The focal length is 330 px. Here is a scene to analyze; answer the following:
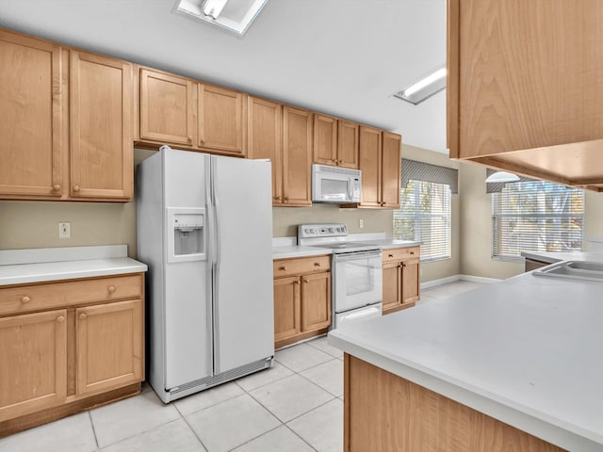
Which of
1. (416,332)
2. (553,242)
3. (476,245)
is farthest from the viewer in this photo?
(476,245)

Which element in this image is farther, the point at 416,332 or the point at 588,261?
the point at 588,261

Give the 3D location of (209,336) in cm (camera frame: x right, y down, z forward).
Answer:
(-65, 78, 233)

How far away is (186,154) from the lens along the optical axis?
2236 mm

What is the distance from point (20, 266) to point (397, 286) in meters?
3.66

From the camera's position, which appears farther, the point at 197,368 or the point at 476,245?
the point at 476,245

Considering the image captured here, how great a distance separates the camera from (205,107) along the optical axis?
2.78 meters

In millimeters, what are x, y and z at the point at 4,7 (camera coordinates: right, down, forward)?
(-1738, -1281, 1926)

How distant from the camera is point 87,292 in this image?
205 cm

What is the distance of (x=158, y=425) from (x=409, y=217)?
4487 millimetres

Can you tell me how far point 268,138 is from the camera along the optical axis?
10.4 ft

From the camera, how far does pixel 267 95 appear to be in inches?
126

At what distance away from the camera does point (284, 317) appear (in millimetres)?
2982

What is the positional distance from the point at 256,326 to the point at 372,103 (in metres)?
2.64

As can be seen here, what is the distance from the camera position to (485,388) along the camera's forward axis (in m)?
0.61

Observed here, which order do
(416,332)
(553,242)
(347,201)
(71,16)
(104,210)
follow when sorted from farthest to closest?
(553,242), (347,201), (104,210), (71,16), (416,332)

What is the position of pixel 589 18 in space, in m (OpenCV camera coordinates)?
(0.49, -0.35, 0.56)

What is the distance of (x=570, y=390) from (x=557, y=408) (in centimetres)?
8

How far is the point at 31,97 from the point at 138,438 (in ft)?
7.15

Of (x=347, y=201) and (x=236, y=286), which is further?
(x=347, y=201)

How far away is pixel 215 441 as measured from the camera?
1822 millimetres

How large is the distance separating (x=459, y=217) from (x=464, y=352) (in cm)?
610

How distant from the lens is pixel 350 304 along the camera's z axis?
11.4 ft
